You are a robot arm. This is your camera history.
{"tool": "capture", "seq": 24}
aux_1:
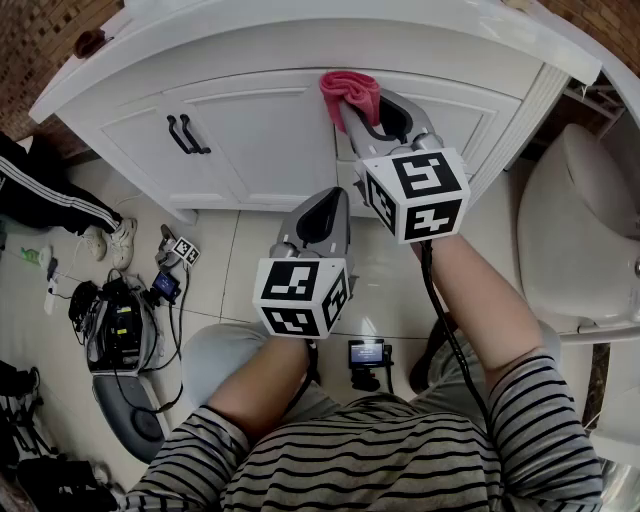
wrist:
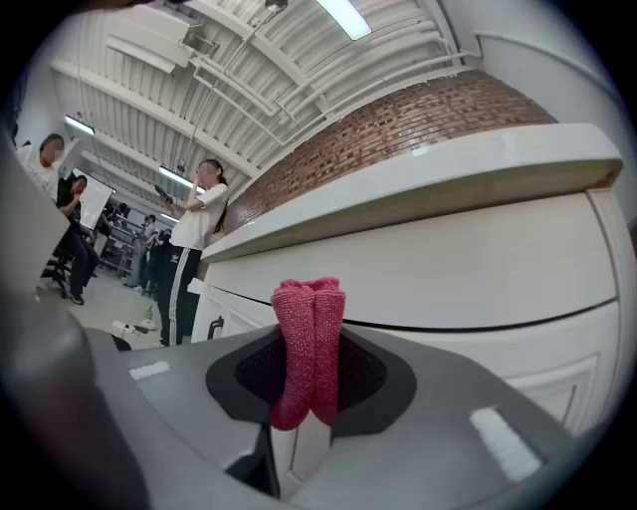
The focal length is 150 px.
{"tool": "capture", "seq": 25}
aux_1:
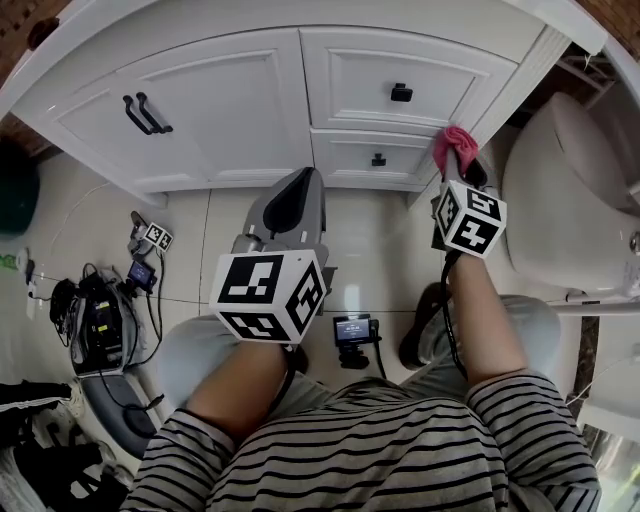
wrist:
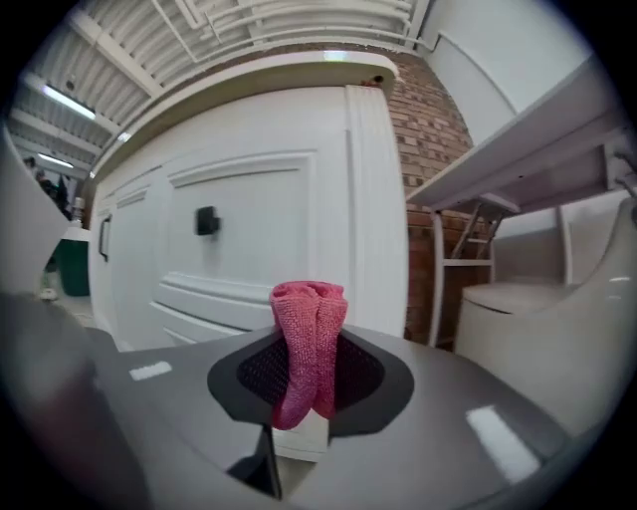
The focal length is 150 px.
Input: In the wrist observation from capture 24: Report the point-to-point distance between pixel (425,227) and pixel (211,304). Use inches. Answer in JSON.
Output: {"result_in": 22.6}
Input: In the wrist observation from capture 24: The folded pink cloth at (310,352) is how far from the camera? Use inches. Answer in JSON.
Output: {"result_in": 3.1}
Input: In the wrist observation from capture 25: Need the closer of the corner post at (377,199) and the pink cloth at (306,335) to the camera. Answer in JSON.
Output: {"result": "pink cloth"}
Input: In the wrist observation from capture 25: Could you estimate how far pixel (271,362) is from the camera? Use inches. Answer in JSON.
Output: {"result_in": 2.8}
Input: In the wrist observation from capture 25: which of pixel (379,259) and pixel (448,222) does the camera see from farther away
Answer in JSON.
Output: {"result": "pixel (448,222)"}
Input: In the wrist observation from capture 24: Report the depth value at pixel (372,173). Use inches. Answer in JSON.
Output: {"result_in": 4.8}
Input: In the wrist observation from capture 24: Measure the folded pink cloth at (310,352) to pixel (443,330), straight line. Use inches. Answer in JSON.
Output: {"result_in": 3.8}
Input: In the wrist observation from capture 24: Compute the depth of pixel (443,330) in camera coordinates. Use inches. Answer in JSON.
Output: {"result_in": 3.3}
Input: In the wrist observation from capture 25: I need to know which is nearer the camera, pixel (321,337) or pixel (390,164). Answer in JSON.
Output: {"result": "pixel (321,337)"}
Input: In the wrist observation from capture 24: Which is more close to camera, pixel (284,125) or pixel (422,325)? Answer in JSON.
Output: {"result": "pixel (422,325)"}
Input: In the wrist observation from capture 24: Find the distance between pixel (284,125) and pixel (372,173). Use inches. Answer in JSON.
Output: {"result_in": 85.7}
